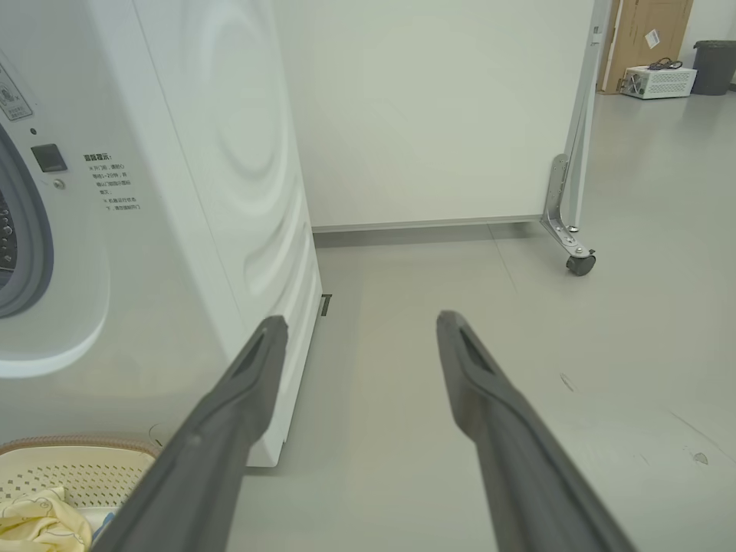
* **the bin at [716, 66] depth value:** 232.6 centimetres
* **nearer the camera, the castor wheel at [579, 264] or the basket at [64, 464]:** The basket
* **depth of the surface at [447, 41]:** 78.5 centimetres
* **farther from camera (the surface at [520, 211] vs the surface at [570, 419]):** The surface at [520, 211]
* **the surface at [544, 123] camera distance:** 87.5 centimetres
